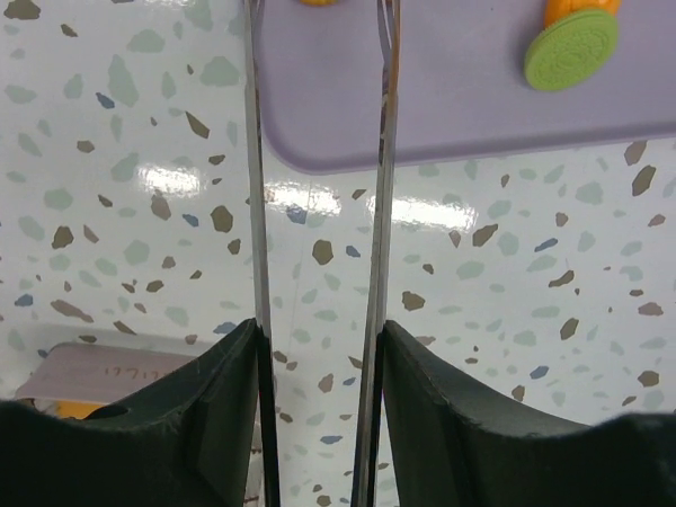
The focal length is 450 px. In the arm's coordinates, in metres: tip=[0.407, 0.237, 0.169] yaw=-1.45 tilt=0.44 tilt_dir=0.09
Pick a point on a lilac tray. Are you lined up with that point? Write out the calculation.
Lilac tray: at (469, 106)
Going straight down, the gripper lands at: (318, 204)
Offset right in the image ≈ 0.089 m
Offset up in the image ≈ 0.062 m
Image right, in the arm's axes = (cos(yaw), sin(yaw)) = (cos(-1.45), sin(-1.45)) = (0.121, -0.993)
Image up, in the arm's axes = (-sin(yaw), cos(yaw)) = (0.993, 0.121)
Move = offset right · image right + offset up · image up = 0.089 · (0.121, -0.993) + 0.062 · (0.993, 0.121) = (0.072, -0.081) m
Target = tip + move = (0.407, 0.237) + (0.072, -0.081) = (0.479, 0.156) m
Distance to move = √(0.072² + (-0.081)²) = 0.108 m
Lined up (within 0.02 m)? 0.108 ≥ 0.02, so no
